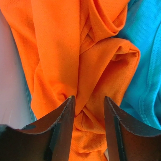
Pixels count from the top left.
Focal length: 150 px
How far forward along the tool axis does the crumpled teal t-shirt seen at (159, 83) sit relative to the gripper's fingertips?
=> 0.7 cm.
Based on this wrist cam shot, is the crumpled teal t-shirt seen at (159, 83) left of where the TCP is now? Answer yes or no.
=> No.
